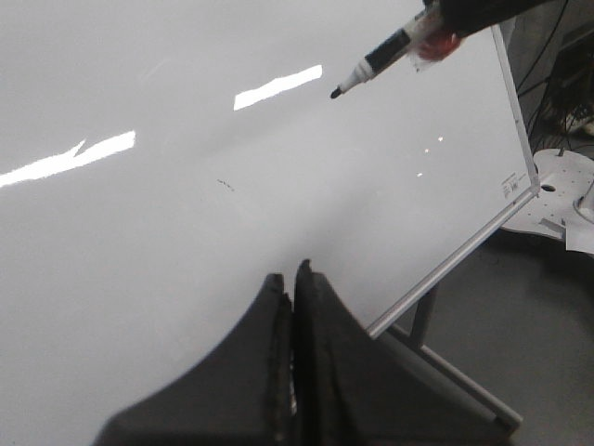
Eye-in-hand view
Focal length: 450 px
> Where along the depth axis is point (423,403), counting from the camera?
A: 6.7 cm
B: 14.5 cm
A
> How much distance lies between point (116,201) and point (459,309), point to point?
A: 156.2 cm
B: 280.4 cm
A
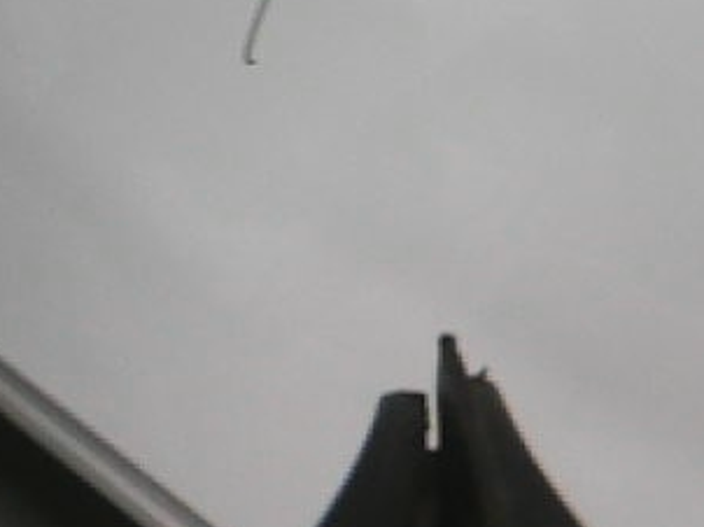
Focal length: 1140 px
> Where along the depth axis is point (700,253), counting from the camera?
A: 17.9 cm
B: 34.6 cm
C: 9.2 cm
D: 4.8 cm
B
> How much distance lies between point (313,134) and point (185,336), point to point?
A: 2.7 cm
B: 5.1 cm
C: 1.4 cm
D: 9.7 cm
D
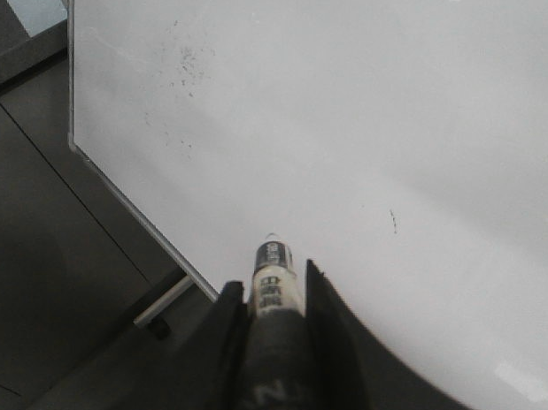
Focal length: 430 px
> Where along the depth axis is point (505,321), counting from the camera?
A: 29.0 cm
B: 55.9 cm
A
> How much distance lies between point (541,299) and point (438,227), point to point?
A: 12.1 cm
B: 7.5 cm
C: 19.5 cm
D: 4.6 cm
B
